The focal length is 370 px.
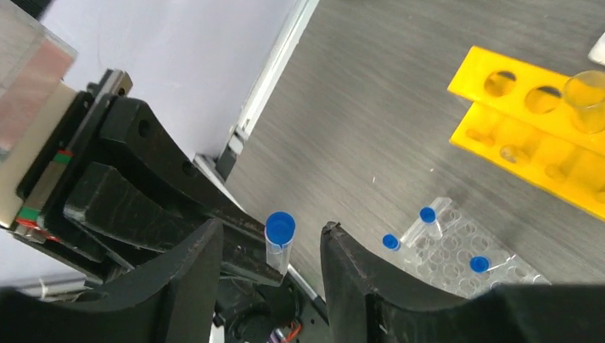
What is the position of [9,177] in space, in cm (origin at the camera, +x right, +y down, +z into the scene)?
(-10.2, 0.2, 12.0)

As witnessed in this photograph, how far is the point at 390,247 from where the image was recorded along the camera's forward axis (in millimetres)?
346

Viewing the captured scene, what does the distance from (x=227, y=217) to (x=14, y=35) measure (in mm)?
118

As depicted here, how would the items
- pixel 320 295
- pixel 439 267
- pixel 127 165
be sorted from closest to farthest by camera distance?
pixel 127 165
pixel 439 267
pixel 320 295

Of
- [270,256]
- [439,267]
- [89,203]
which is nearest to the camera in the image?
[89,203]

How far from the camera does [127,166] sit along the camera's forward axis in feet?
0.50

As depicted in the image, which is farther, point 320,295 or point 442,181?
point 320,295

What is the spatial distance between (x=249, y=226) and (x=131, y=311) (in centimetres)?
14.0

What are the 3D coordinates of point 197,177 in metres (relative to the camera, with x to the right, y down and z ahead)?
(-0.051, 0.003, 0.174)

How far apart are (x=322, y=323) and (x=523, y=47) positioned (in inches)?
14.96

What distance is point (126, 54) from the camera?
18.94 inches

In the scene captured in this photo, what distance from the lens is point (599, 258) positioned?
12.66 inches

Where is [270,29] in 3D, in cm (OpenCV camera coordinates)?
(-5.4, -23.2, 60.3)

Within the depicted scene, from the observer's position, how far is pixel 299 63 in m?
0.54

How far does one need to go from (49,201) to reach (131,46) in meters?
0.42

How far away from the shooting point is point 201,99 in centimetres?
60.4

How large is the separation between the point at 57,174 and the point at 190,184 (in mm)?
57

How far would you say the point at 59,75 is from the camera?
9.6cm

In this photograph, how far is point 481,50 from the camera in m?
0.30

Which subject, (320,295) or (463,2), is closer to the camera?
(463,2)

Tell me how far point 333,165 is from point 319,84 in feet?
0.38

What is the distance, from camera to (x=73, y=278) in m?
0.61
